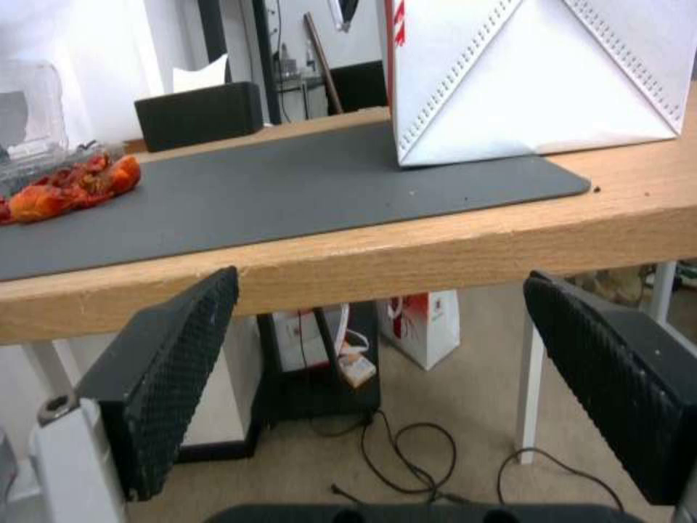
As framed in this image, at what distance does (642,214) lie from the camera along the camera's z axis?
0.556ft

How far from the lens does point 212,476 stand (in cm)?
108.7

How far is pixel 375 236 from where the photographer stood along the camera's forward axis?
0.637 feet

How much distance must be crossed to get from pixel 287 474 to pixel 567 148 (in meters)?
1.021

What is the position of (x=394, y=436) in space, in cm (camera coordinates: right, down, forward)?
(14.2, 41.5, 111.0)

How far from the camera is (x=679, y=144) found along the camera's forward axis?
0.245 m

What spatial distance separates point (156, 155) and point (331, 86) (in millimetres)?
1881

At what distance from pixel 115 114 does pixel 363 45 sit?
2072mm

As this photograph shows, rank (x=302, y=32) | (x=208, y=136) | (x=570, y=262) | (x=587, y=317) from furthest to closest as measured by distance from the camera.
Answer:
(x=302, y=32) → (x=208, y=136) → (x=570, y=262) → (x=587, y=317)

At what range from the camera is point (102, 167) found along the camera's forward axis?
40.5 cm

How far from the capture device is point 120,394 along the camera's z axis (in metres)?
0.067

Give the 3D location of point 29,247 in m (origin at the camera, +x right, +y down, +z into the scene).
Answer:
(-0.248, -0.008, 0.270)

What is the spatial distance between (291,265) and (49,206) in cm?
29.5

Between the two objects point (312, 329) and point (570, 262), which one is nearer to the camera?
point (570, 262)

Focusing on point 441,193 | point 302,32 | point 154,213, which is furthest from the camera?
point 302,32

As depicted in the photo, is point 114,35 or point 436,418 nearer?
point 114,35

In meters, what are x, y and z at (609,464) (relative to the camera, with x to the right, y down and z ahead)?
(0.710, 0.416, 0.953)

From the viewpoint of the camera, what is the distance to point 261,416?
1.175 m

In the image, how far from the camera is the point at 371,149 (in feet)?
1.237

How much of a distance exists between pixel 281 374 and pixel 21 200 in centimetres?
105.2

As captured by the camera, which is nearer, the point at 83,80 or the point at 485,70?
the point at 485,70

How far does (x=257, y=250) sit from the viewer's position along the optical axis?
203 millimetres

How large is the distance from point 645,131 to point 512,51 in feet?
0.352
